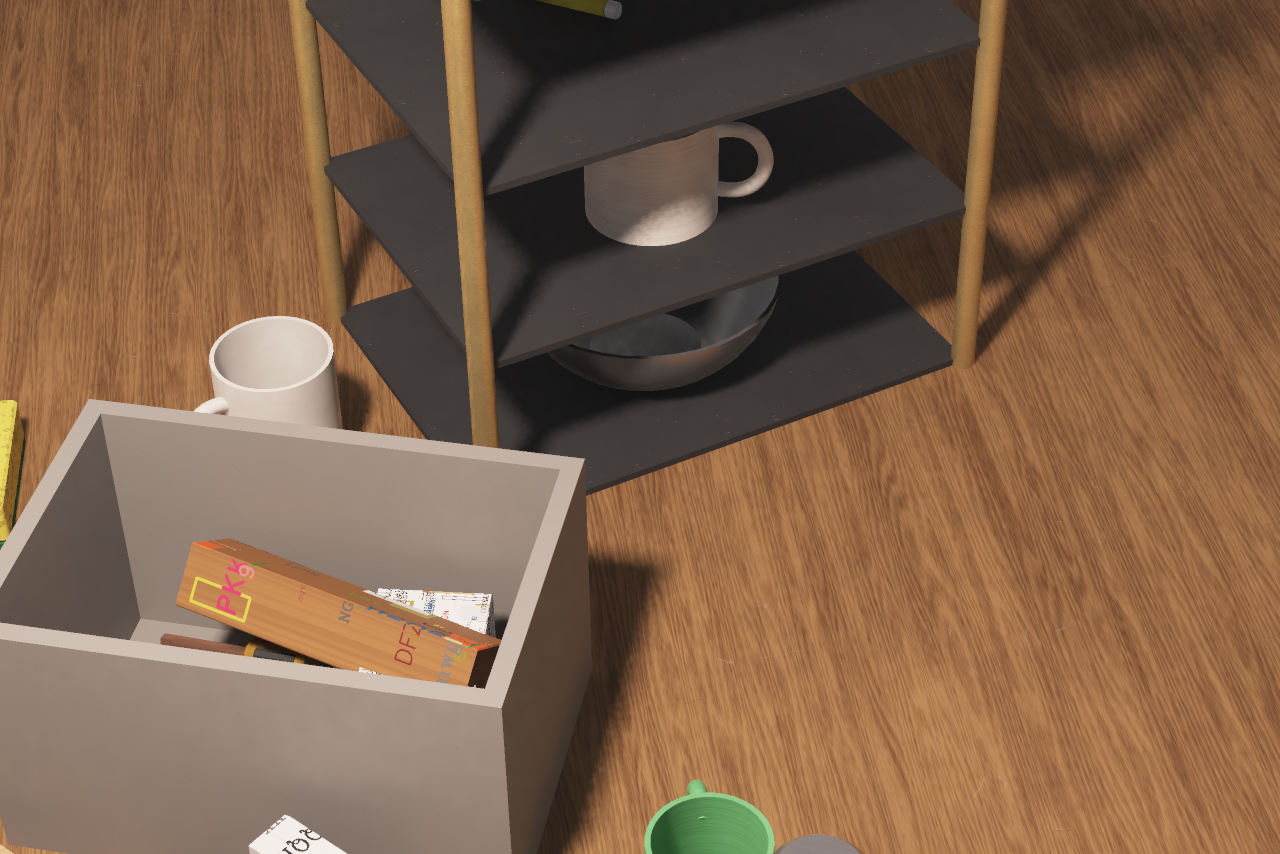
### I'd like the distance from the camera to the box located at (330,617). Tell me briefly.
1.42 meters or so.

### In this picture, how far from the camera is the spot at pixel (306,499)? Tell me briefly.
1.47 meters.

### Tell me the distance from the viewpoint to the spot at pixel (713,95). Tell me briefly.
Maybe 1.54 meters.

### How far from the camera would you say the spot at pixel (243,539) is? Tell me briefly.
Maybe 1.51 meters.

### Does the spot at pixel (594,597) lie farther from the camera than the spot at pixel (507,727)?
Yes.

### What's the depth of the spot at pixel (464,625) in this frame? Tell me briefly.
Looks like 1.44 meters.

### the depth at the spot at pixel (145,637)? Tell me briefly.
Looks like 1.56 meters.

